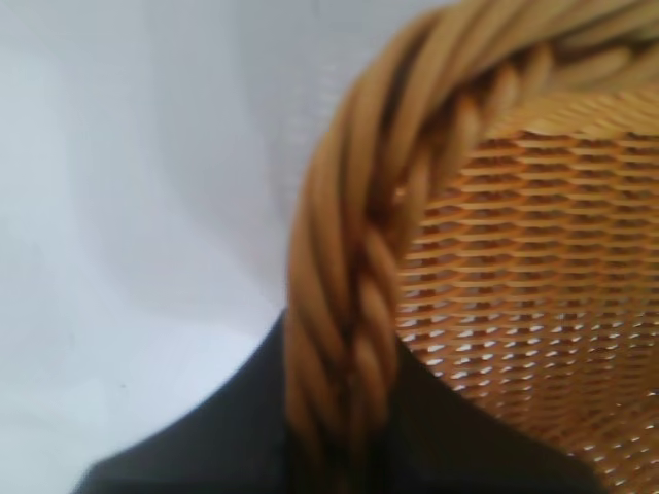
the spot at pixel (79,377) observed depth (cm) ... 19.7
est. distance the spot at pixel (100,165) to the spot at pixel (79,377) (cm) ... 8.0
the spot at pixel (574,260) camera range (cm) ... 16.6
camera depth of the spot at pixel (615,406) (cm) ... 19.1
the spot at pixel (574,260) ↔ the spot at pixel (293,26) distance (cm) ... 11.8
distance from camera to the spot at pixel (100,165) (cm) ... 17.5
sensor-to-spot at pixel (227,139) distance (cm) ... 18.4
